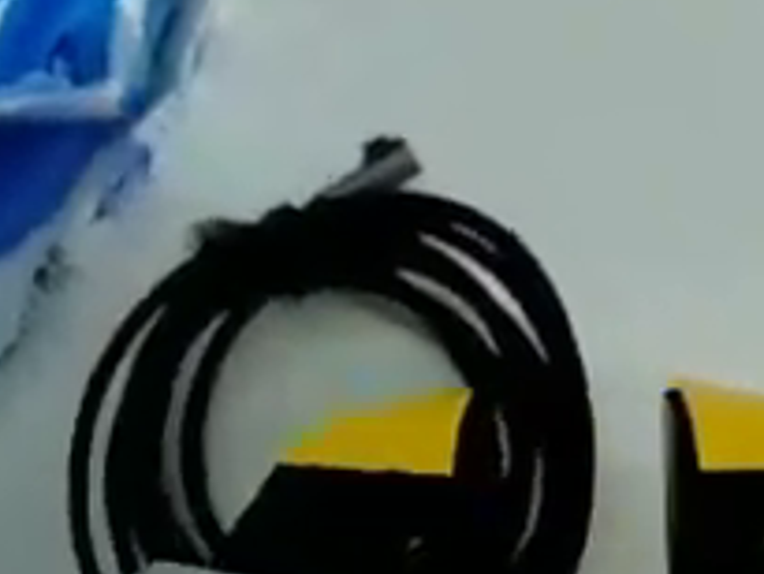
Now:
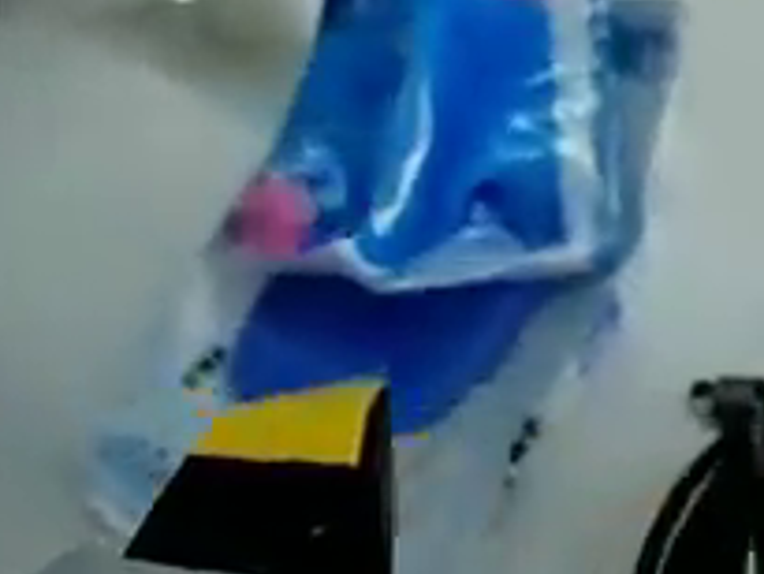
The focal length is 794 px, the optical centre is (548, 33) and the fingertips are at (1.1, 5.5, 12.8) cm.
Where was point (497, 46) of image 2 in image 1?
out of view
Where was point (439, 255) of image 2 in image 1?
out of view
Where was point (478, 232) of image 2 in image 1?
[42, 78]
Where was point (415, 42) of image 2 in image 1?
out of view
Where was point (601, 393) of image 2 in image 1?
[127, 232]
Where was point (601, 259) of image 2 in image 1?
[131, 102]
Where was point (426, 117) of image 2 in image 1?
out of view
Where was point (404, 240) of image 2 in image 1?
out of view
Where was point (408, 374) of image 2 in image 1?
out of view
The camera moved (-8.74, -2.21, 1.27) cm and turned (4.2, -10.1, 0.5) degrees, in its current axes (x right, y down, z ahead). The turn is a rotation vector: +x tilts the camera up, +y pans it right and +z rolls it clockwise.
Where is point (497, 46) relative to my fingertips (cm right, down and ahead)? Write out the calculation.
Same point in image 1: out of view, so can't triangulate
Estimated depth ≈ 23.1 cm
Right of the camera = (x − centre x) × depth ÷ focal length = (497 − 548) × 23.1 ÷ 794 = -1.5 cm
Down from the camera = (y − centre y) × depth ÷ focal length = (46 − 33) × 23.1 ÷ 794 = 0.4 cm
From the fingertips = (right, down, depth) − fingertips = (-1.5, 0.4, 23.1) − (1.1, 5.5, 12.8) = (-2.6, -5.1, 10.3) cm
Between the fingers? no
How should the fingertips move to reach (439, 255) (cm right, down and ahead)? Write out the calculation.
Same point in image 1: out of view, so can't triangulate
Estimated depth ≈ 18.2 cm
Right of the camera ≈ -2.6 cm
Down from the camera ≈ 5.3 cm
From the fingertips = (right, down, depth) − fingertips = (-2.6, 5.3, 18.2) − (1.1, 5.5, 12.8) = (-3.7, -0.2, 5.4) cm
Between the fingers? no
